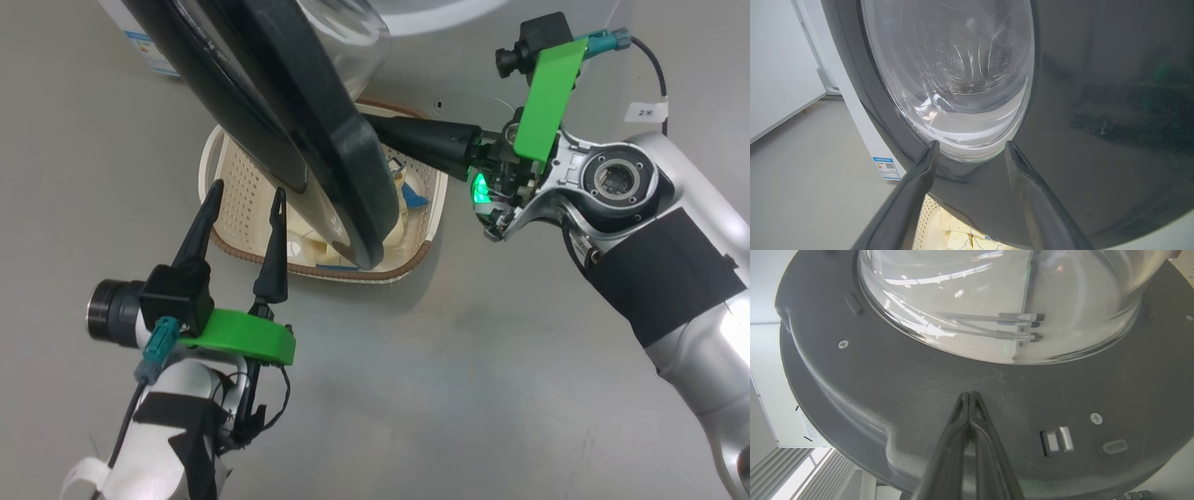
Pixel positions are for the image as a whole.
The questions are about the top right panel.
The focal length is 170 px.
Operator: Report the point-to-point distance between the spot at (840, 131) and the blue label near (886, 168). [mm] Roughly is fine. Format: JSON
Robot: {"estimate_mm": 518}
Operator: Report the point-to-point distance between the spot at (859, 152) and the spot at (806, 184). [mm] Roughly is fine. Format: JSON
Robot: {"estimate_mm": 205}
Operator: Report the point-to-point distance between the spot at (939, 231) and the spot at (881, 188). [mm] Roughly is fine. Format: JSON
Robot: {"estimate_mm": 274}
